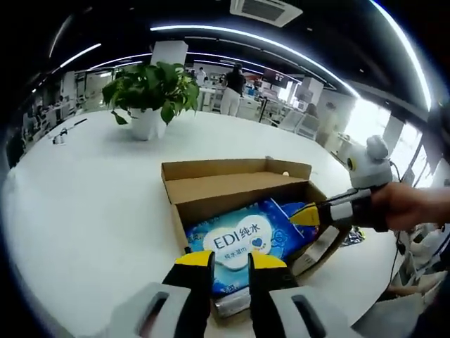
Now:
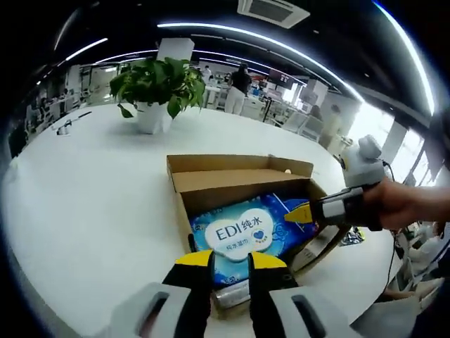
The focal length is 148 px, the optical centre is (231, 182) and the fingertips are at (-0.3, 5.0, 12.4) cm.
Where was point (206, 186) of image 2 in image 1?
[201, 196]
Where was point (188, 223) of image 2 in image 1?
[183, 235]
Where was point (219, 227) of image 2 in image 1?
[217, 235]
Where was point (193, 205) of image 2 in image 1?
[189, 214]
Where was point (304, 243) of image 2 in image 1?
[303, 248]
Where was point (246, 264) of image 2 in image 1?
[245, 271]
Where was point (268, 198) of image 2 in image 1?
[266, 203]
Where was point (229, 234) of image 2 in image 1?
[227, 243]
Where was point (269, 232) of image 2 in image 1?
[268, 239]
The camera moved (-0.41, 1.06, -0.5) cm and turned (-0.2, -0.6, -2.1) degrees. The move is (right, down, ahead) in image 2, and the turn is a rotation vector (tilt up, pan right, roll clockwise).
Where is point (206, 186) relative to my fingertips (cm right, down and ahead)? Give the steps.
In image 1: (201, 196)
Lens distortion: small
With the camera's turn undone = (201, 196) rotated by (0.2, 0.6, 2.1) degrees = (202, 194)
Shift in y = 194 - 186 = 8 px, too small to triangulate
Depth by eye ≈ 20.8 cm
Right of the camera = (x - centre x) * depth / focal length = (206 - 231) * 20.8 / 148 = -3.5 cm
Down from the camera = (y - centre y) * depth / focal length = (186 - 182) * 20.8 / 148 = 0.6 cm
Offset = (right, down, depth) - fingertips = (-3.5, 0.6, 20.8) - (-0.3, 5.0, 12.4) = (-3.2, -4.4, 8.4) cm
Between the fingers? no
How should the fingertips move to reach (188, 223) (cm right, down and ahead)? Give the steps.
In image 1: (183, 235)
Lens distortion: too large to triangulate
Depth by eye ≈ 15.1 cm
Right of the camera ≈ -4.7 cm
Down from the camera ≈ 4.4 cm
Offset = (right, down, depth) - fingertips = (-4.7, 4.4, 15.1) - (-0.3, 5.0, 12.4) = (-4.4, -0.6, 2.7) cm
Between the fingers? no
